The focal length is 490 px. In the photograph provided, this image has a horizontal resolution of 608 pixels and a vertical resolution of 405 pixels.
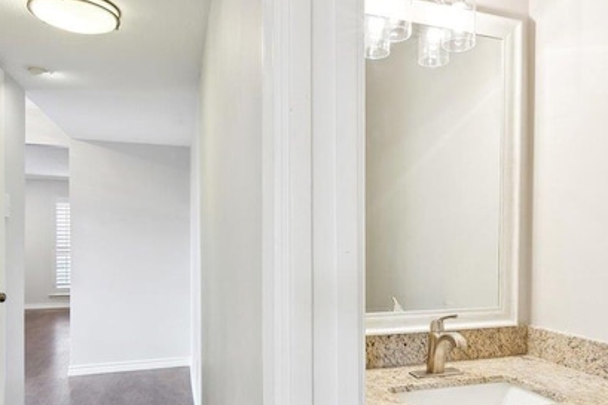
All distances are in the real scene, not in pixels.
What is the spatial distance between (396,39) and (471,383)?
1145 mm

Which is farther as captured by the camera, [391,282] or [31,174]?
[31,174]

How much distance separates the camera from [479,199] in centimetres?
170

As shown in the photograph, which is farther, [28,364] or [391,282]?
[28,364]

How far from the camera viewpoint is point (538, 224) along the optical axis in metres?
1.66

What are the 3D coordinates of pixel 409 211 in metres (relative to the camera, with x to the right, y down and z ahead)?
(0.37, 0.03, 1.66)

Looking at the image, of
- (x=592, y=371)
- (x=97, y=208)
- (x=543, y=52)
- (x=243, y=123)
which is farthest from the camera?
(x=97, y=208)

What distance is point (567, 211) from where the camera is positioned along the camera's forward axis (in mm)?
1534

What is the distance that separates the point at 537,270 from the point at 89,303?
451 cm

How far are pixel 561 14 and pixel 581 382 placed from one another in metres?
1.20

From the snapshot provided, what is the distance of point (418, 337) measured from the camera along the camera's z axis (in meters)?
1.54

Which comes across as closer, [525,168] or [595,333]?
[595,333]

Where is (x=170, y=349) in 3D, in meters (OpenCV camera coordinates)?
(-1.37, 1.54, 5.16)

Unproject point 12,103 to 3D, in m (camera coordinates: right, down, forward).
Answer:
(-1.75, -0.59, 3.25)

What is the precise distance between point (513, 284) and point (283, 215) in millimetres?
1300

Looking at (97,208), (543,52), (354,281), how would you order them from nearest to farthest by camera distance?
(354,281)
(543,52)
(97,208)

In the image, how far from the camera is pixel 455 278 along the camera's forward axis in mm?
1668

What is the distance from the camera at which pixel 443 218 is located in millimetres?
1694

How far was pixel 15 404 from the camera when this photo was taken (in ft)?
10.6

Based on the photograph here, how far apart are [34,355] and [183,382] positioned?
7.73 ft

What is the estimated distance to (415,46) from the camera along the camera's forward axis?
5.55 ft

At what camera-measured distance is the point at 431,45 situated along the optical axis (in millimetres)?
1701

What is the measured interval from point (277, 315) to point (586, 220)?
1222 millimetres
